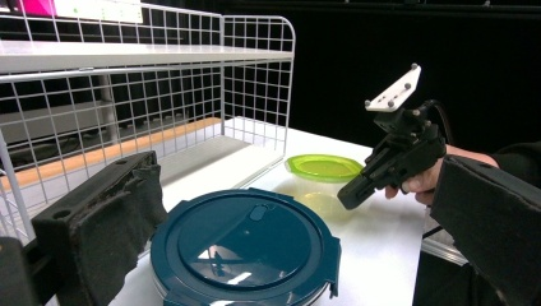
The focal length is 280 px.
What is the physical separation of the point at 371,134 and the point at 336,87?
0.895 feet

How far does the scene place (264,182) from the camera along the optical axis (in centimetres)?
45.2

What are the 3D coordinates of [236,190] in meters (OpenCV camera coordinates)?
(-0.036, 0.039, 0.290)

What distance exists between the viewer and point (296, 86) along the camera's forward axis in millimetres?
1399

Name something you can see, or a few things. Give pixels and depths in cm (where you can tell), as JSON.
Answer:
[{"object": "dark sleeve", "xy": [490, 216]}, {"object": "green container", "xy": [324, 167], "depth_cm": 38.5}, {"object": "dark teal clip lid", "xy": [246, 245], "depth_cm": 21.6}]

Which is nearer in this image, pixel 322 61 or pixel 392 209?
pixel 392 209

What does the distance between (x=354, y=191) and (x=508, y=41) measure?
103.0cm

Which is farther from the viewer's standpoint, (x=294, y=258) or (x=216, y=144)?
(x=216, y=144)

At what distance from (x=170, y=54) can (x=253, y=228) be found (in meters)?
0.176

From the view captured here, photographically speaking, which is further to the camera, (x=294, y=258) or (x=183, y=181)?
(x=183, y=181)

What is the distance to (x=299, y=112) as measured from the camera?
143.4cm

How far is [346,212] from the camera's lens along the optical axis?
39.2cm

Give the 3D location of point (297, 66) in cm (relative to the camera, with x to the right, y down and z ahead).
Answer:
(13.4, -42.6, 136.3)

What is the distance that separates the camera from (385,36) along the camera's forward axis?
1121 millimetres

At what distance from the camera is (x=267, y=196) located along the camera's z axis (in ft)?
0.933

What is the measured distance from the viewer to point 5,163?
175mm

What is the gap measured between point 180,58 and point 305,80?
1.160 m

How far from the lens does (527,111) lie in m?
0.955
